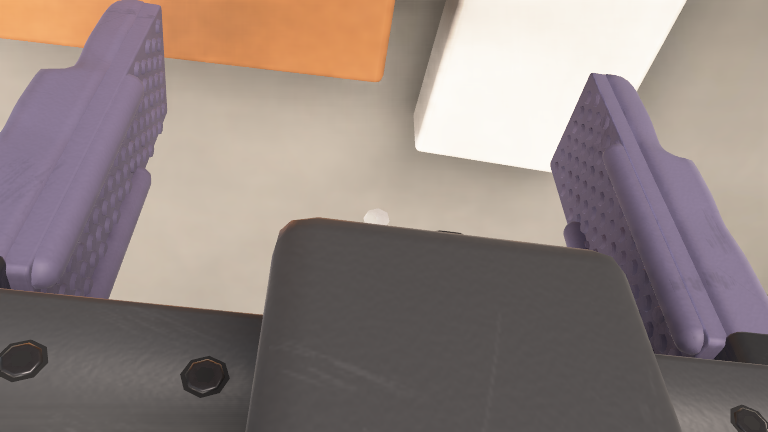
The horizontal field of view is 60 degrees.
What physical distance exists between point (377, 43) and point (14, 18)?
0.087 metres

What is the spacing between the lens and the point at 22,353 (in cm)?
6.6

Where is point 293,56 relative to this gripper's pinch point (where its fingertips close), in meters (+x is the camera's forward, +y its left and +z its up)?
(0.010, 0.020, 0.011)

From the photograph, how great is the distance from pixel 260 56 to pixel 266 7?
0.044 ft

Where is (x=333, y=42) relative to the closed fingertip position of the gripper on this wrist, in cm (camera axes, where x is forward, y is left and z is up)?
(0.8, 1.0, 1.4)

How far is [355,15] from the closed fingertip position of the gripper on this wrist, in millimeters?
19

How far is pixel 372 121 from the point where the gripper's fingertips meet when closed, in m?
0.073

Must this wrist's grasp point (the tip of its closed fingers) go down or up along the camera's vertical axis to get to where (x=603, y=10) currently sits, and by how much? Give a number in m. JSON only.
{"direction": "up", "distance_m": 0.026}

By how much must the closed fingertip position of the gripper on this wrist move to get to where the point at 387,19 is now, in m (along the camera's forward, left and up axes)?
(0.004, -0.003, 0.018)

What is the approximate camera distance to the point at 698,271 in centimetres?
10.8

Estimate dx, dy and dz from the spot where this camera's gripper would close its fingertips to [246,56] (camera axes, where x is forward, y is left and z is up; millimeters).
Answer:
(10, 32, 11)

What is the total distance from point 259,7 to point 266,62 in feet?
0.048

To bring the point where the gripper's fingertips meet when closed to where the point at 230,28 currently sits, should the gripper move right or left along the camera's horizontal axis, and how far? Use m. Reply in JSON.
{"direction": "left", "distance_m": 0.035}

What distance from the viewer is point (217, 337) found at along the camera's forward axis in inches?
2.82

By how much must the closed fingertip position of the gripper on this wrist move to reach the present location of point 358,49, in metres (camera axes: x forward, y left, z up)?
(0.009, 0.004, 0.012)

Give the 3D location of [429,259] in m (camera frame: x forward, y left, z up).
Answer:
(0.055, -0.004, -0.004)

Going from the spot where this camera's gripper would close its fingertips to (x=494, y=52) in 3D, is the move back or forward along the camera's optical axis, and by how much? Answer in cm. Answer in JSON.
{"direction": "forward", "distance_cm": 3.2}

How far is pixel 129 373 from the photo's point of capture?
6.7 cm

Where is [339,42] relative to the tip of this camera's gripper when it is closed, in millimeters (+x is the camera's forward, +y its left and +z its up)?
(8, 9, 14)

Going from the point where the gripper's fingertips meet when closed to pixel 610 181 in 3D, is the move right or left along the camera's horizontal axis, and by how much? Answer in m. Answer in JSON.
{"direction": "right", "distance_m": 0.048}
